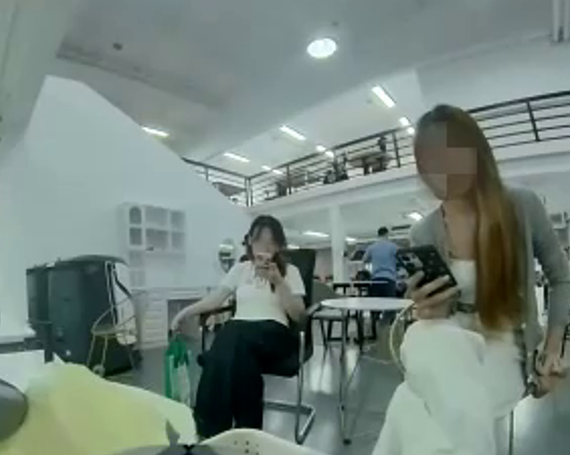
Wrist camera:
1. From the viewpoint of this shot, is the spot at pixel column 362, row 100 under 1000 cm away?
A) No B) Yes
B
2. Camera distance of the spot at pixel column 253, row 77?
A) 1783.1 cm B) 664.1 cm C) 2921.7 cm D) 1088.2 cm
B
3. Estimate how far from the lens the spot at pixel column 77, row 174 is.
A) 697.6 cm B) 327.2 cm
B
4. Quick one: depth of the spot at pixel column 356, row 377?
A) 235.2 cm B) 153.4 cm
A
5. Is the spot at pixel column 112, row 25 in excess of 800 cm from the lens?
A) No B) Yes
A
